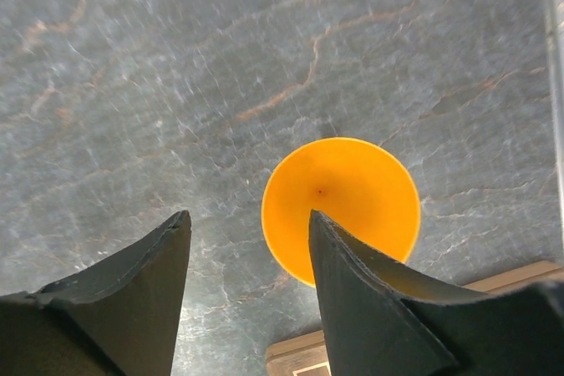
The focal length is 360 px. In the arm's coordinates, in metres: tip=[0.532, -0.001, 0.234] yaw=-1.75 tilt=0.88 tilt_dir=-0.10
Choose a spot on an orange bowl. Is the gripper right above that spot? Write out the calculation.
Orange bowl: pixel (341, 179)
Spot straight below the gripper: (258, 207)
Offset right in the image ≈ 0.047 m
Offset up in the image ≈ 0.016 m
Image right, in the arm's axes = (cos(yaw), sin(yaw)) = (cos(-1.75), sin(-1.75)) = (-0.178, -0.984)
Image up, in the arm's axes = (-sin(yaw), cos(yaw)) = (0.984, -0.178)
Move = offset right * image right + offset up * image up = 0.047 * (-0.178, -0.984) + 0.016 * (0.984, -0.178) = (0.007, -0.049) m
Target = tip + move = (0.532, -0.001) + (0.007, -0.049) = (0.539, -0.050) m
Distance to move = sqrt(0.007^2 + (-0.049)^2) = 0.049 m
Lined up (within 0.02 m)? 0.049 >= 0.02, so no
